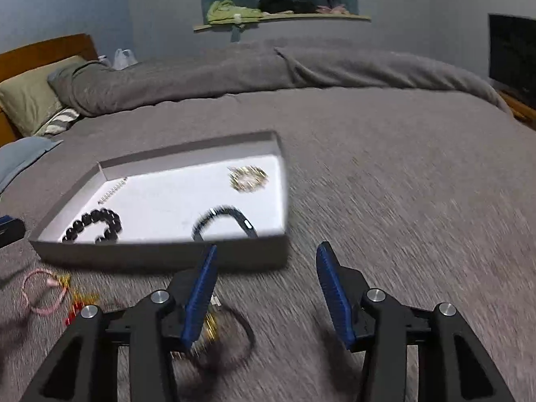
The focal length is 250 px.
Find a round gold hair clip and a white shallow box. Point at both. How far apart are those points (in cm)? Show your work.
Round gold hair clip: at (249, 178), depth ≈ 28.7 cm
White shallow box: at (171, 185), depth ≈ 30.4 cm
Offset in the image plane ≈ 10.3 cm
Depth offset = 30.4 - 28.7 = 1.7 cm
Distance = sqrt(offset in the image plane^2 + depth offset^2) = sqrt(10.3^2 + 1.7^2) = 10.4 cm
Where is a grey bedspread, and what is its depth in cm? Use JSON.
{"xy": [428, 191], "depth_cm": 21.9}
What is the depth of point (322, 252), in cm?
11.0
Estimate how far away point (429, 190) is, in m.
0.219
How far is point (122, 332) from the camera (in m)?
0.061
